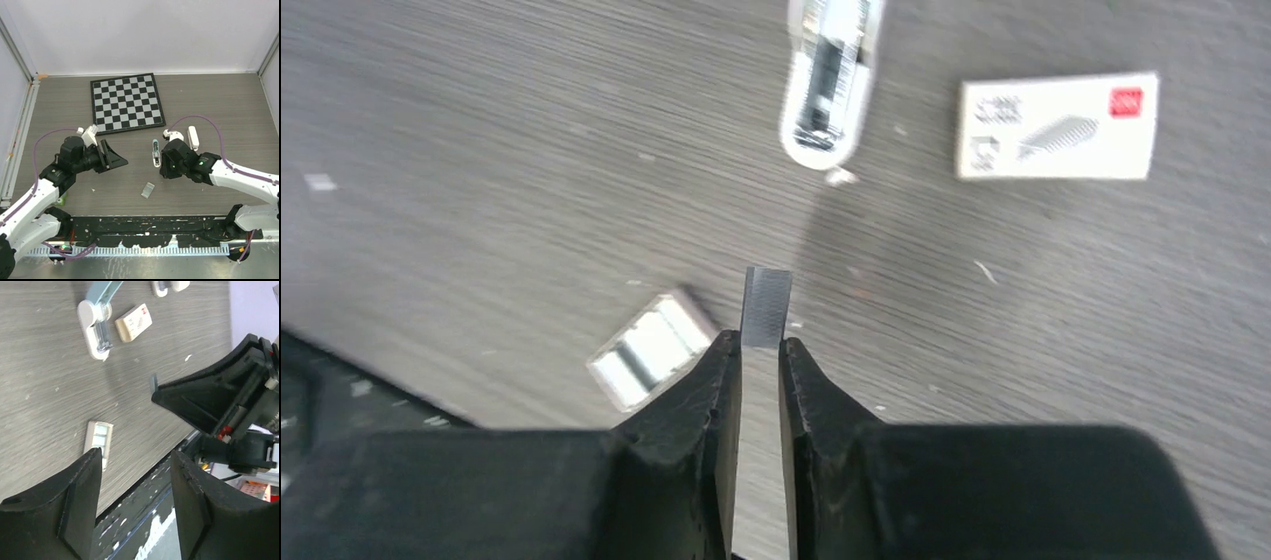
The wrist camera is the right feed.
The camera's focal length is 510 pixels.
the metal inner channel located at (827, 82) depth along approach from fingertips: 8 cm.
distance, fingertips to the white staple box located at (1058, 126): 12 cm.
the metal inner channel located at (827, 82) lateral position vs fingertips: 2 cm right.
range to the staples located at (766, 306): 14 cm.
